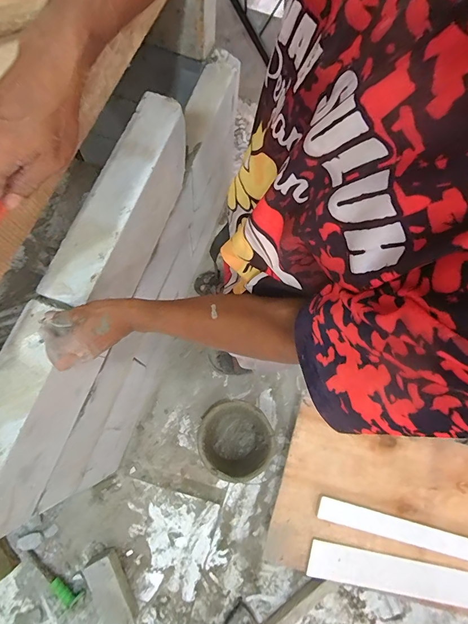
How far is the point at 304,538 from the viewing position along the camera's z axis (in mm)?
1058

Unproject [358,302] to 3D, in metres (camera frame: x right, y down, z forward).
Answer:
(0.076, -0.006, 0.210)

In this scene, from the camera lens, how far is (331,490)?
1.091 m

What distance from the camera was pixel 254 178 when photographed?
1.141ft

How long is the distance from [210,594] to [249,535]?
0.202 metres

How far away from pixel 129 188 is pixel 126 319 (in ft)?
0.787

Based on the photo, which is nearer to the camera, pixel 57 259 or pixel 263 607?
pixel 57 259

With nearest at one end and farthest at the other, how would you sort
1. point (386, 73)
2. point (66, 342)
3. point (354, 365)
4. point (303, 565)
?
point (386, 73) < point (354, 365) < point (66, 342) < point (303, 565)

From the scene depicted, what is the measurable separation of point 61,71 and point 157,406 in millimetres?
1088

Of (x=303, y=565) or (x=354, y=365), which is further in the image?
(x=303, y=565)

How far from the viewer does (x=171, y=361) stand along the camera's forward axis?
1.288 meters

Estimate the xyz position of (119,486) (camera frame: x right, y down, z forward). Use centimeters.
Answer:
(-37.8, 57.3, 114.3)

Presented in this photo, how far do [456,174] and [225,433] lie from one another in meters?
1.170

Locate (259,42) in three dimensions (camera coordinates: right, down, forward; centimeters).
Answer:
(9.6, -103.5, 133.1)

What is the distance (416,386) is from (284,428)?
1079 millimetres

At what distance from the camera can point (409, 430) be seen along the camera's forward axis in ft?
0.770

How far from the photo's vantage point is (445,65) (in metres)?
0.143

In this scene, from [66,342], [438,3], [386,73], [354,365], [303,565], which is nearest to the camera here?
[438,3]

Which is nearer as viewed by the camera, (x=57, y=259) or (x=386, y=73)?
(x=386, y=73)

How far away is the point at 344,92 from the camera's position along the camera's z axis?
7.89 inches

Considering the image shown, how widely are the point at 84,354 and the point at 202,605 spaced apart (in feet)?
3.461

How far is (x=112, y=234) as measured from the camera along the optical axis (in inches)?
20.95

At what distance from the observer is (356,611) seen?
3.562ft
